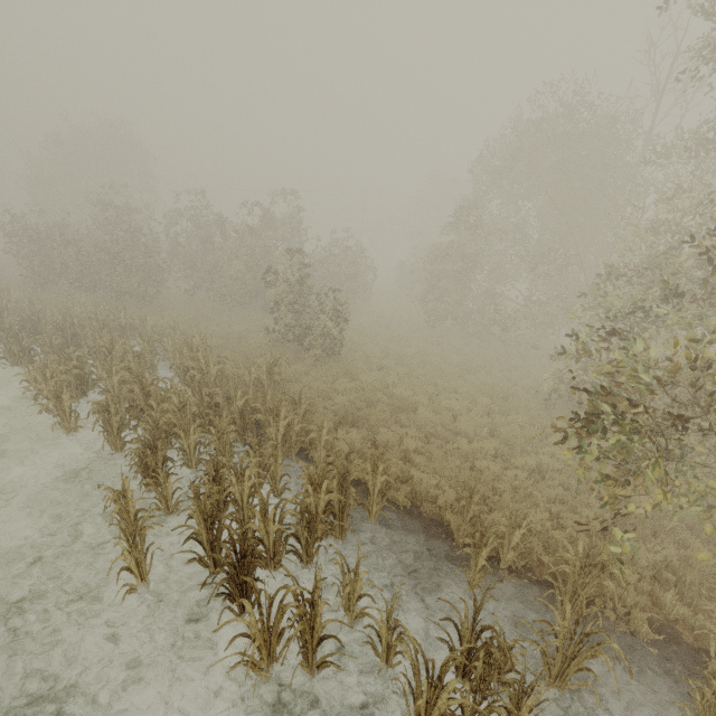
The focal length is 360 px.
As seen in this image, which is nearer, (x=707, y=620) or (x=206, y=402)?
(x=707, y=620)

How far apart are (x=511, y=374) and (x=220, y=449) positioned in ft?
40.4

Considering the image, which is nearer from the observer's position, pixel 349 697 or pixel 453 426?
pixel 349 697

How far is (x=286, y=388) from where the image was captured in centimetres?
1183

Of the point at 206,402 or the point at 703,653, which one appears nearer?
the point at 703,653

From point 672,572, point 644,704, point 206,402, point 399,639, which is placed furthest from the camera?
point 206,402

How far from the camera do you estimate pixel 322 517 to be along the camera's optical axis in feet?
18.6

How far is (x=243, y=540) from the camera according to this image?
5664mm

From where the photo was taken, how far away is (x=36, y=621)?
5297 mm

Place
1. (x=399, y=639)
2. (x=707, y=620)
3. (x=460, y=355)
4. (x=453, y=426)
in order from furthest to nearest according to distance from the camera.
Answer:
(x=460, y=355), (x=453, y=426), (x=707, y=620), (x=399, y=639)

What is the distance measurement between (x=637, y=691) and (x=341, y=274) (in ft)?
77.0

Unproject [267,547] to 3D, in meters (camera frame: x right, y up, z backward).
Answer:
(-1.46, -3.08, -5.82)

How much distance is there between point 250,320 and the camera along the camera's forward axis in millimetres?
21203

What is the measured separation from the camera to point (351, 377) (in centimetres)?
1395

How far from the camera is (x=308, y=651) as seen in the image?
4.34 metres

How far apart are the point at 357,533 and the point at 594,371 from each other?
5058 millimetres

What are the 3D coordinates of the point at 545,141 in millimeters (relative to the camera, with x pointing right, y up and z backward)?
(8620, 9958, -16469)

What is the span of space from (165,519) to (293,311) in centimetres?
929

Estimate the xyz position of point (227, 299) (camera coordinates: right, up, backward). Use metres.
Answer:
(-8.07, 3.64, -22.16)

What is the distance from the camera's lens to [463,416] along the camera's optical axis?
11.2 m

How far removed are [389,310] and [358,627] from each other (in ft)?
74.4

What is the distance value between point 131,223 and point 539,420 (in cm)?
2748

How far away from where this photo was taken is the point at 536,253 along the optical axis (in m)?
19.1
